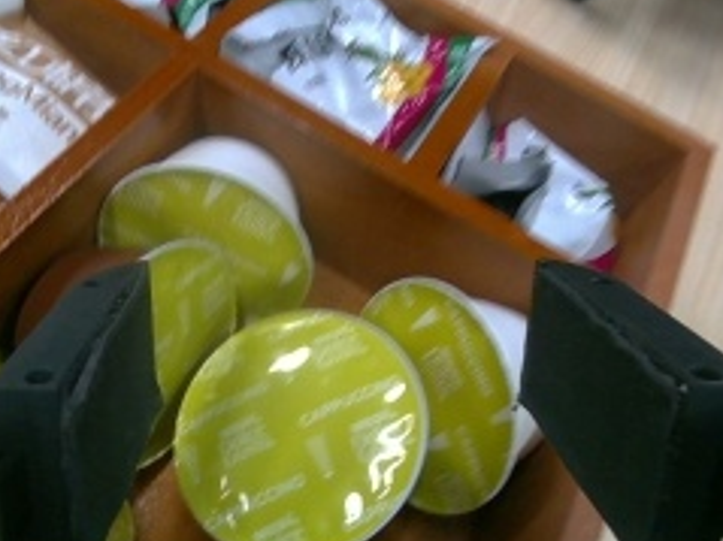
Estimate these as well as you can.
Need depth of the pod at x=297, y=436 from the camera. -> I'd estimate 5 in.
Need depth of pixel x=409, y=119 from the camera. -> I'd estimate 7 in.
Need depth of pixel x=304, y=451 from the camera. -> I'd estimate 5 in.
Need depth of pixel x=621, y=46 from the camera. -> I'd estimate 12 in.
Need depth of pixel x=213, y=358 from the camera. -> I'd estimate 6 in.
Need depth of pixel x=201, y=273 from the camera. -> I'd estimate 6 in.
